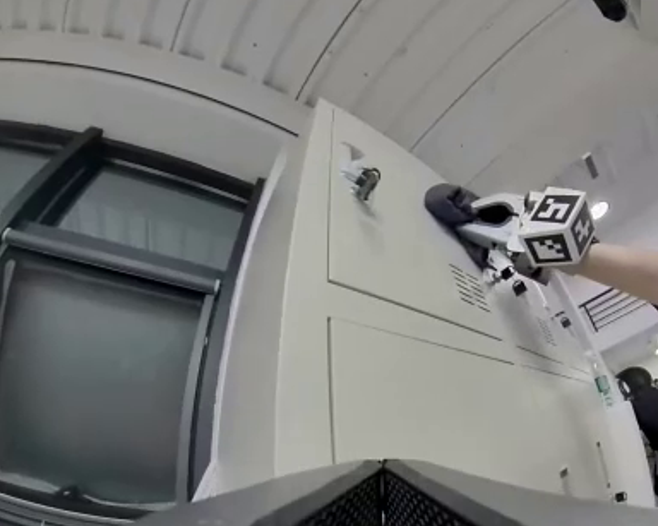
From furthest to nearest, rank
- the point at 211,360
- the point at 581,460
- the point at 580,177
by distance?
the point at 580,177
the point at 211,360
the point at 581,460

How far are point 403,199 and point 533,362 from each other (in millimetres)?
316

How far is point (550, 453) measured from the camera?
0.184 m

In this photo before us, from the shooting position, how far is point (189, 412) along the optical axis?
638 mm

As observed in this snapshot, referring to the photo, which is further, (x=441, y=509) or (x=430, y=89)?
(x=430, y=89)

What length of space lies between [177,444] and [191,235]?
907 millimetres

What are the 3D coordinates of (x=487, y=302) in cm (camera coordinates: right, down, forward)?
(21.9, 4.7, 31.5)

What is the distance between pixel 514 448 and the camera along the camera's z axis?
0.166 meters

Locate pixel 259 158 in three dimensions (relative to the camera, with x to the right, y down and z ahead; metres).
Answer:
(-0.362, -0.543, 1.367)

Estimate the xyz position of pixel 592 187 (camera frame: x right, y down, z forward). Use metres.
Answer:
(4.880, -1.826, 3.545)

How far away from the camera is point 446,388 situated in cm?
17.7

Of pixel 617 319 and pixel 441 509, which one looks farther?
pixel 617 319

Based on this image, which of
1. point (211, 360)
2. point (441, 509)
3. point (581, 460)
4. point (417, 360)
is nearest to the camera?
point (441, 509)

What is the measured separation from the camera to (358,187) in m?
0.294

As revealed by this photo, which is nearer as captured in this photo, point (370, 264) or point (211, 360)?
point (370, 264)

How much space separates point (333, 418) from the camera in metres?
0.125

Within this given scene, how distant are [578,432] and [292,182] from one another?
600 mm

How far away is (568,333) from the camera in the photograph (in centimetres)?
53.5

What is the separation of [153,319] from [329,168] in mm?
874

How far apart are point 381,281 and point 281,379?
0.126 m

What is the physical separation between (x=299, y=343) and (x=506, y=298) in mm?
380

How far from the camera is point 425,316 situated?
22.2 centimetres

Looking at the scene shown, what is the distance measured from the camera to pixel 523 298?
0.426 meters
